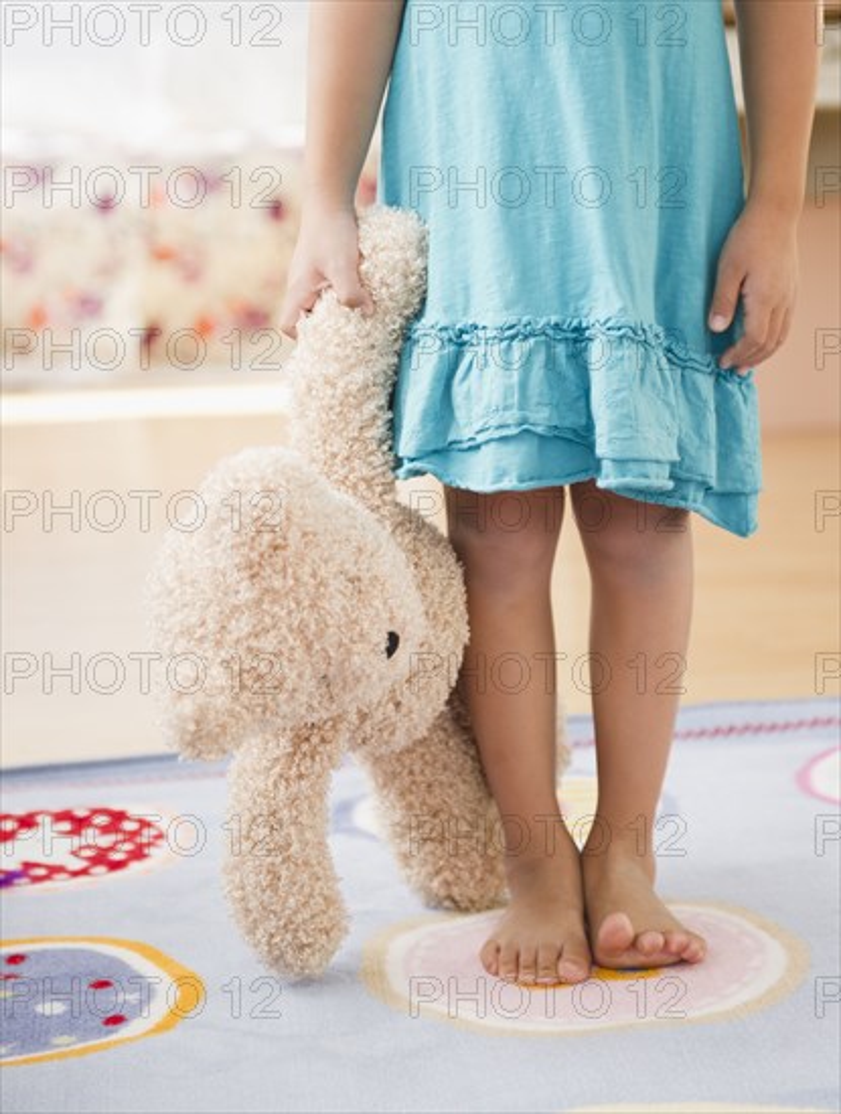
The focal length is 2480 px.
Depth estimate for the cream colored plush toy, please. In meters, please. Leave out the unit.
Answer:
1.50
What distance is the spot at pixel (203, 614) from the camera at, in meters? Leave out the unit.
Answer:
1.48
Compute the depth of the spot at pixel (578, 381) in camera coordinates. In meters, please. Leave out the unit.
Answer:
1.55
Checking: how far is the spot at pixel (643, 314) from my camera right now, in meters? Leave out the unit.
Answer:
1.55
